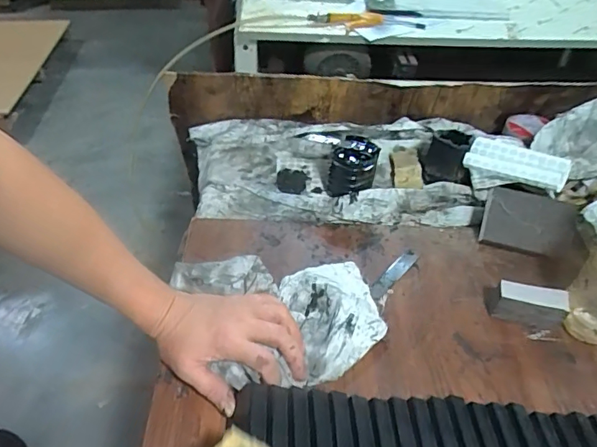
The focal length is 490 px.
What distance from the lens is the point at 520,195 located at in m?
0.592

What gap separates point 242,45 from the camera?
1112 millimetres

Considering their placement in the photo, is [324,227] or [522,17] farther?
[522,17]

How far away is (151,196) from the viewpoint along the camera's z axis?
2.076 m

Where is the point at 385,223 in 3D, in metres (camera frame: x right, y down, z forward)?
(0.116, 0.000, 0.652)

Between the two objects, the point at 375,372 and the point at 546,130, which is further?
the point at 546,130

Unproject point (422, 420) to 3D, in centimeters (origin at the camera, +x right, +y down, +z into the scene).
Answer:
(10.3, 16.4, 40.8)

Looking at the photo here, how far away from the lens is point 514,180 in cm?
63.7

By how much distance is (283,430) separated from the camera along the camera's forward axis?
40.8 centimetres

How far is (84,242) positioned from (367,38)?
824 millimetres

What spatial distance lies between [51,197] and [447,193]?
1.636ft

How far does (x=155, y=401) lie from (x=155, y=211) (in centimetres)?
164.1

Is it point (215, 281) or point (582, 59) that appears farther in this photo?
point (582, 59)

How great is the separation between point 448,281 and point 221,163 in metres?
0.371

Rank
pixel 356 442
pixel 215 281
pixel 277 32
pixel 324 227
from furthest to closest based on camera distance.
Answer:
pixel 277 32, pixel 324 227, pixel 215 281, pixel 356 442

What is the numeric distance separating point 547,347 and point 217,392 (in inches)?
13.54

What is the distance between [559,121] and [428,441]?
18.92 inches

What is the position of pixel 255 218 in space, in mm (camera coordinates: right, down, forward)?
(-58, -6, 650)

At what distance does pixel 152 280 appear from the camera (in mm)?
464

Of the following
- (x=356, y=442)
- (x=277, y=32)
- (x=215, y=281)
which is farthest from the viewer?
(x=277, y=32)

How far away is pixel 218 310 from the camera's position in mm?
481

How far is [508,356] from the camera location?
50.1 centimetres

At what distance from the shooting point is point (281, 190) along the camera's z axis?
0.700 meters
